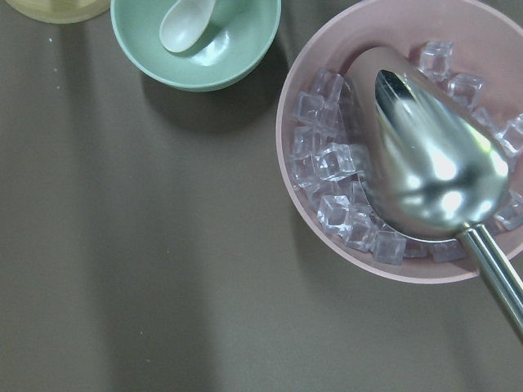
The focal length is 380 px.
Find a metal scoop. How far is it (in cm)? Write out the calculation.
Location: (435, 177)
Endpoints: (407, 235), (492, 137)
Apparent size = √((492 - 407)² + (235 - 137)²) = 130 px
Actual size ≈ 8.5 cm
Depth = focal length × actual size / apparent size = 380 × 8.5 / 130 = 24.8 cm
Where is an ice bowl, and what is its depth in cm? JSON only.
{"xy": [487, 40], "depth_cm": 27.7}
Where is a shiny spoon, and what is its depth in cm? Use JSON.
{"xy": [184, 24], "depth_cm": 34.2}
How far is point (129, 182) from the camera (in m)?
0.347
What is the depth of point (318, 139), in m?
0.294
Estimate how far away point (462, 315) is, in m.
0.339
